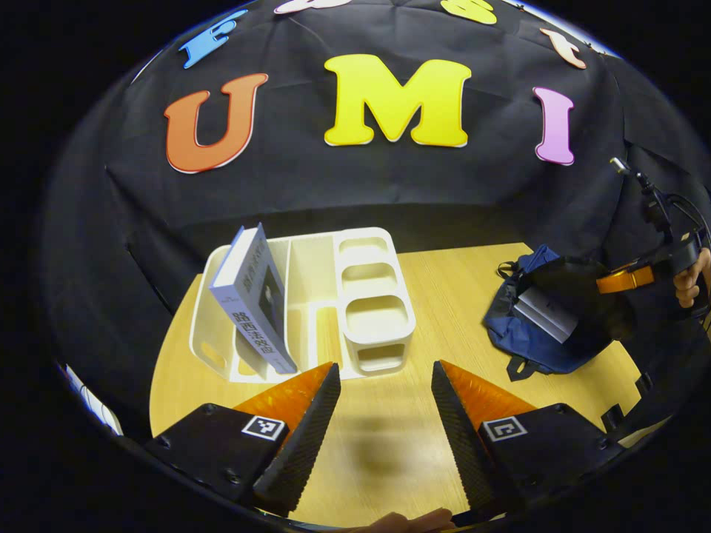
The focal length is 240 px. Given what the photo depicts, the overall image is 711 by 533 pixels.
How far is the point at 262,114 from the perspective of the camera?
0.40m

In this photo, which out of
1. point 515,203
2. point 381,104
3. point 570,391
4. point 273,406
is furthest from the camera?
point 515,203

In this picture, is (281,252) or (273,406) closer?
(273,406)

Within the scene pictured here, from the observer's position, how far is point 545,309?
38.9 cm

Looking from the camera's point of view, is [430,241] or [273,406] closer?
[273,406]

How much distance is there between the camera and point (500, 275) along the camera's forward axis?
0.58 meters

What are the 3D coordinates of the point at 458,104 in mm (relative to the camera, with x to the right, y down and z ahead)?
(224, -452, 394)

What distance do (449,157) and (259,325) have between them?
57.3 cm

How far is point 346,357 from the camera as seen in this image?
407 millimetres

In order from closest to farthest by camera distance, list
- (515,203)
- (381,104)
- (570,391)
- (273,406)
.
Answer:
(273,406) → (570,391) → (381,104) → (515,203)

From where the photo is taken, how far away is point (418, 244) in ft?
2.12

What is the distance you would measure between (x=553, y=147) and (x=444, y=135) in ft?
1.18

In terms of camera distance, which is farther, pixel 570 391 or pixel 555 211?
pixel 555 211

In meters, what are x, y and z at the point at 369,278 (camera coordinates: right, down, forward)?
(0.023, 0.022, 0.370)

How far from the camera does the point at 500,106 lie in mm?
374

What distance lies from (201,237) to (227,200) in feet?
0.50

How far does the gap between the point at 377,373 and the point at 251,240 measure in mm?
311

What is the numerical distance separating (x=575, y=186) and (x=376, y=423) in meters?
0.94

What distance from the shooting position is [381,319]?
0.32 m

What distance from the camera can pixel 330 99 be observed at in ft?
1.29

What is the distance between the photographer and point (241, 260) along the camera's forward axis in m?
0.26

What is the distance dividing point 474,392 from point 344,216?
0.53 metres

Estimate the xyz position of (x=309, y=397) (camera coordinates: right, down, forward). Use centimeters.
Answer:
(-2.7, 7.6, 10.2)
